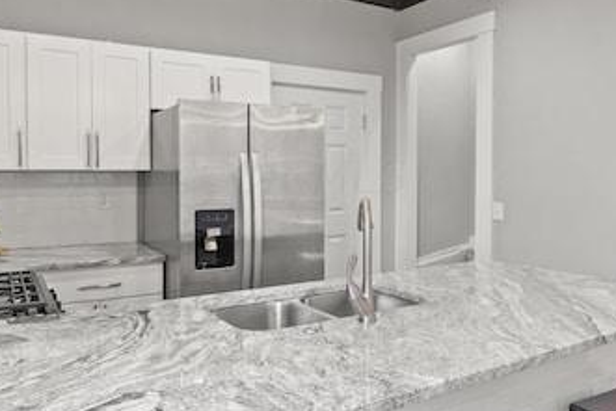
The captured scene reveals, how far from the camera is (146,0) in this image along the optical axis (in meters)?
3.59

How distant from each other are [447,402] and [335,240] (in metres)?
2.87

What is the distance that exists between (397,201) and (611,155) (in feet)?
6.07

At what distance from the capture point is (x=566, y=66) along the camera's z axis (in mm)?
3363

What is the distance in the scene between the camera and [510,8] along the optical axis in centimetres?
368

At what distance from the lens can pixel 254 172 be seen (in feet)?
10.3

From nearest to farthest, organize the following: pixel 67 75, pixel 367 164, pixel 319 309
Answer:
pixel 319 309 < pixel 67 75 < pixel 367 164

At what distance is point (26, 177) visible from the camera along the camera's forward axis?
129 inches

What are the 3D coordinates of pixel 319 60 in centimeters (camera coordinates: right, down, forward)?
(8, -120, 438)

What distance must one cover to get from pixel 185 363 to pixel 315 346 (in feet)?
1.06

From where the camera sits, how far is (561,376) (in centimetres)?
187

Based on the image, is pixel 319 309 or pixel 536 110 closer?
pixel 319 309

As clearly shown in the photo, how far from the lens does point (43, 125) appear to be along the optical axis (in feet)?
9.89

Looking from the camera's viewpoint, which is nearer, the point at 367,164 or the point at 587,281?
the point at 587,281

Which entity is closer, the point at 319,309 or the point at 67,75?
the point at 319,309

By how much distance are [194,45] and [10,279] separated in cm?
217

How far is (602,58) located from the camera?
3193mm

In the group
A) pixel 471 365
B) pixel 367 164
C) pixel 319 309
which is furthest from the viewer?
pixel 367 164

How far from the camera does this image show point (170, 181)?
3067mm

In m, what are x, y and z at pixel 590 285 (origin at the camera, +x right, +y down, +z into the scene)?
(1.06, 0.30, 2.10)

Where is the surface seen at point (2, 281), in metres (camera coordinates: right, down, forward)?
(-1.29, 0.32, 2.24)

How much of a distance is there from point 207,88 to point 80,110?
81 centimetres

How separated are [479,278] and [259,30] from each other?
2.71m
